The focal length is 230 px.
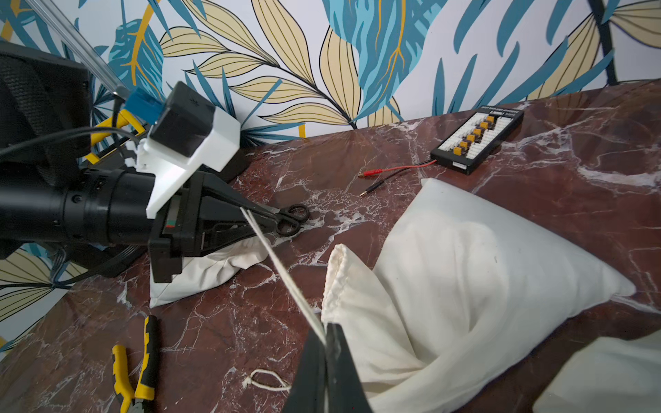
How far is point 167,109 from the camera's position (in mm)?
138

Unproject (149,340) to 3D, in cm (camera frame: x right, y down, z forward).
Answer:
(-26.5, 19.4, 34.9)

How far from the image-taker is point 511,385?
0.198m

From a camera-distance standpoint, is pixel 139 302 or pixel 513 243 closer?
pixel 513 243

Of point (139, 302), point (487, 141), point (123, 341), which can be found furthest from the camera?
point (139, 302)

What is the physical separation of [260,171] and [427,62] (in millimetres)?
432

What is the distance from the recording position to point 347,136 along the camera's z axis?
557 mm

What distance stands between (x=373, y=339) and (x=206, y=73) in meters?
0.676

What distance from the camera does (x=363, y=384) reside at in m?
0.203

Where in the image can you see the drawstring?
(283, 275)

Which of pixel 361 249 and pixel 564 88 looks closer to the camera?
pixel 361 249

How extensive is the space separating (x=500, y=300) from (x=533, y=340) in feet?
0.144

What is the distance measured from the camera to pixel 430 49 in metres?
0.427

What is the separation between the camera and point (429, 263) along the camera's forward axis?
0.223 metres

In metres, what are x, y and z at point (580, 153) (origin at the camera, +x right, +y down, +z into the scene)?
(0.345, -0.062, 0.312)

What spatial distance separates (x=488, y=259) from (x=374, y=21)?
42.7cm

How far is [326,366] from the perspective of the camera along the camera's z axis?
0.245 feet

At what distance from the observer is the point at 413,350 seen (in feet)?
0.683
